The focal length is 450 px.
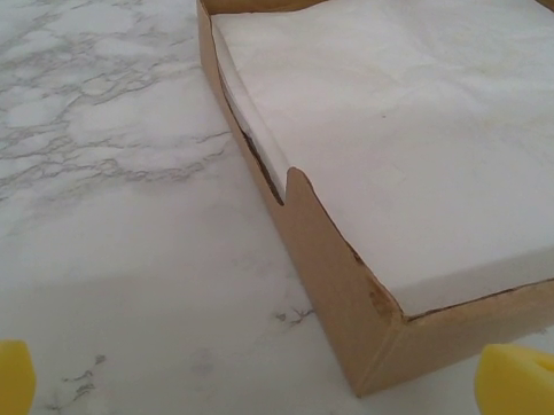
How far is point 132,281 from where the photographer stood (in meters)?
0.177

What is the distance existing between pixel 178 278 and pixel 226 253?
0.022 metres

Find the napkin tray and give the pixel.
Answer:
(338,280)

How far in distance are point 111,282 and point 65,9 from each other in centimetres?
23.1

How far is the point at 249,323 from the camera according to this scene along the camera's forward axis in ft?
0.555

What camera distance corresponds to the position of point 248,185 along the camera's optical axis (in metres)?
0.212

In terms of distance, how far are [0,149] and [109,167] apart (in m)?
0.059

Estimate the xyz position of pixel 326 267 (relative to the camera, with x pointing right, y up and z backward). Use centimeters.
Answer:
(1.5, -1.9, -14.5)

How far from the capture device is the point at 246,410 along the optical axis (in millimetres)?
150

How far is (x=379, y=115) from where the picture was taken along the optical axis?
19.8 cm

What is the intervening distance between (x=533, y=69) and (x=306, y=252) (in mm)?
156

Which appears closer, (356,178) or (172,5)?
(356,178)

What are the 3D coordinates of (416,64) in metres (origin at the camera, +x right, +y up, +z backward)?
(0.069, 0.071, -0.223)

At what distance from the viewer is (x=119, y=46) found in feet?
0.919

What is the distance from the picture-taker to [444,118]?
19.8 centimetres

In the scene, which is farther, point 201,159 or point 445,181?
point 201,159

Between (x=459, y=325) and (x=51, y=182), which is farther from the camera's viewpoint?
(x=51, y=182)

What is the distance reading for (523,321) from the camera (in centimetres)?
14.4
